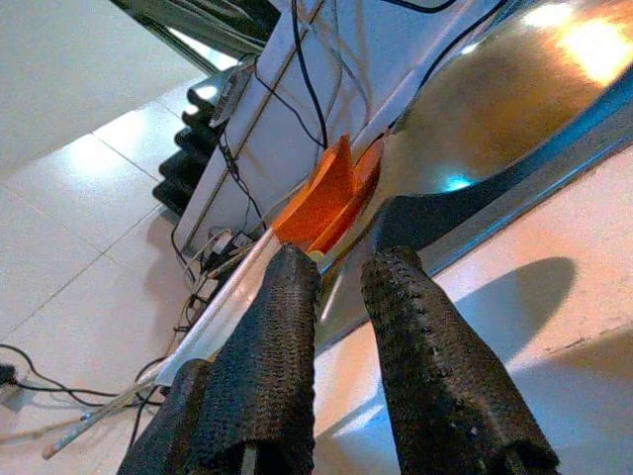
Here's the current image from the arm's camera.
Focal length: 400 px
**quick check: the surface at <135, 183> or the surface at <216, 446> closer to cam?
1) the surface at <216, 446>
2) the surface at <135, 183>**
1

**Give me the difference in range between the surface at <482, 291> and the surface at <391, 254>, the first being farther.
1) 0.8 inches
2) 2.5 inches
3) 4.5 inches
4) 1.4 inches**
4

**Which is at a greater distance from the camera, the surface at <585, 384> or the surface at <193, 255>?
1) the surface at <193, 255>
2) the surface at <585, 384>**
1

**Need depth of the surface at <235, 173> from the camera.
1) 3.3 inches
2) 6.8 inches
3) 14.4 inches
4) 30.1 inches**
4

